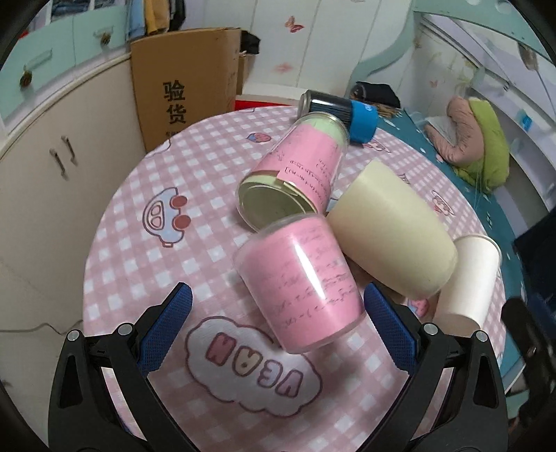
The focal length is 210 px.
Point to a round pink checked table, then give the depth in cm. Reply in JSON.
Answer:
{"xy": [139, 243], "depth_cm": 15.6}

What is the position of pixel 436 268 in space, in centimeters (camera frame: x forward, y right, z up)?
(11.7, 11.1, -3.1)

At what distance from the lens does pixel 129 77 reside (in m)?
0.592

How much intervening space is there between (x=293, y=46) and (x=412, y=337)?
1.599 meters

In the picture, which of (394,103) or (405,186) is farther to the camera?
(394,103)

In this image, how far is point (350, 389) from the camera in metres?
0.113

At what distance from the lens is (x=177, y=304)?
3.73 inches

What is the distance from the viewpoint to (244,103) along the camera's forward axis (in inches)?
42.98

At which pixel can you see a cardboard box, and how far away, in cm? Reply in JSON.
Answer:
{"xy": [184, 80], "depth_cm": 67.0}

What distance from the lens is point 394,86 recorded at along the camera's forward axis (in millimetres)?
1241

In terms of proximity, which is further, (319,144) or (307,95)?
(307,95)

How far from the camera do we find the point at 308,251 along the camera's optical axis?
10.8 cm

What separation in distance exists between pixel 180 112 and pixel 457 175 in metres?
1.602

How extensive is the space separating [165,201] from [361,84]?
147.3cm

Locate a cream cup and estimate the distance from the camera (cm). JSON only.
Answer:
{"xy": [393, 229], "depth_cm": 12.8}

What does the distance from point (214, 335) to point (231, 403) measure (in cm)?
5.1

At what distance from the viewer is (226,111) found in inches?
34.03

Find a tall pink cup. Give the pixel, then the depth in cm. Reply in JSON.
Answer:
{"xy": [299, 174], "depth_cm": 13.8}

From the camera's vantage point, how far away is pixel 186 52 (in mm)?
563

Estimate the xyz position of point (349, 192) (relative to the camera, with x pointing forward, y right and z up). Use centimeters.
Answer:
(13.4, 4.7, 2.1)

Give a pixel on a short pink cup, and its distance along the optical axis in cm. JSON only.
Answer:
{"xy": [302, 282], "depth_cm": 10.3}

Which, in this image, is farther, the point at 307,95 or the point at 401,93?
the point at 401,93
